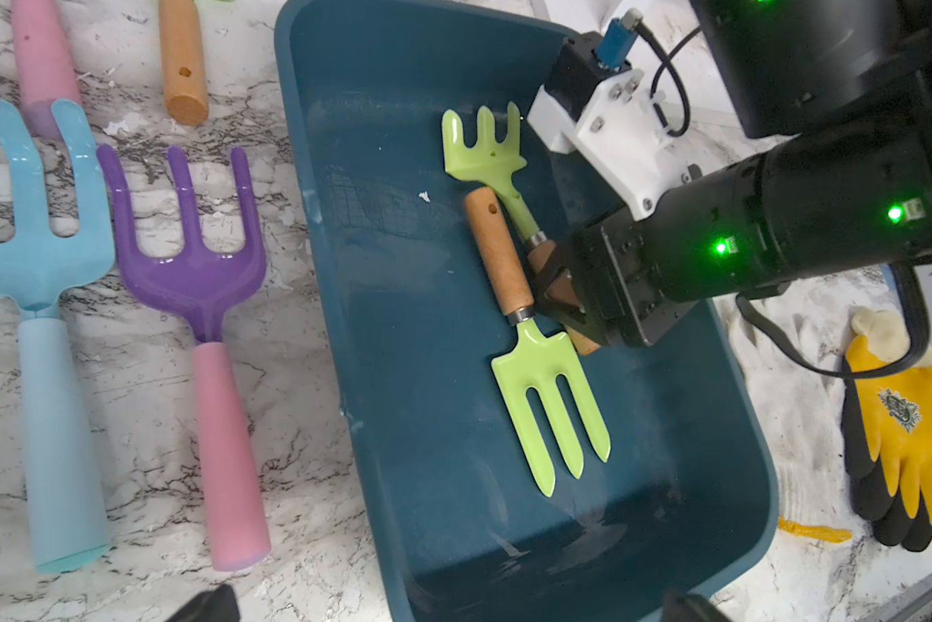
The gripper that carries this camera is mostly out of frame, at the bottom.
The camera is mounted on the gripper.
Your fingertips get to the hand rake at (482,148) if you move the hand 2.6cm to the right, 6.1cm up and 29.8cm forward.
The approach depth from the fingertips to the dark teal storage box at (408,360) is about 18.8cm.
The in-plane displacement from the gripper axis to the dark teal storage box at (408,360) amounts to 2.3cm to the left and 4.4cm down.
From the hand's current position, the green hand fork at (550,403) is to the right.
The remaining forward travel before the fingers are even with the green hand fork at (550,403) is 19.8cm.
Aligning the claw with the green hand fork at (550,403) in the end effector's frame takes 7.0cm to the right and 8.0cm down.
